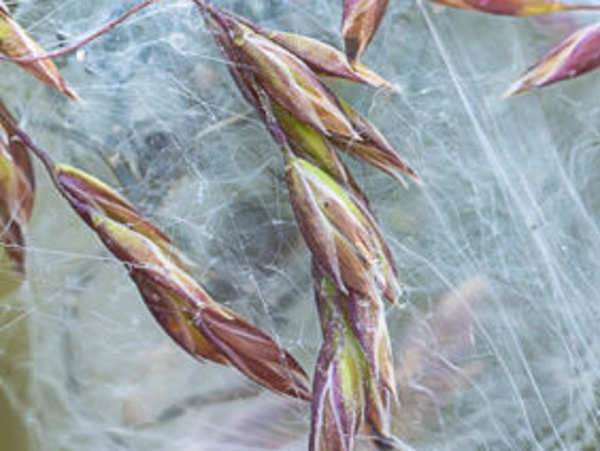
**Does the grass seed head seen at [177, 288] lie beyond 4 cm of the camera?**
Yes.

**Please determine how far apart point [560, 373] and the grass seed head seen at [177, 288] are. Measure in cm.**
1.9

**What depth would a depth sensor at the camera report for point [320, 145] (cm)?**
5.8

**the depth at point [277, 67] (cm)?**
5.7

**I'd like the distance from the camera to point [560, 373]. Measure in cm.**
7.0

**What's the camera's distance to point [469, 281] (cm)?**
6.7

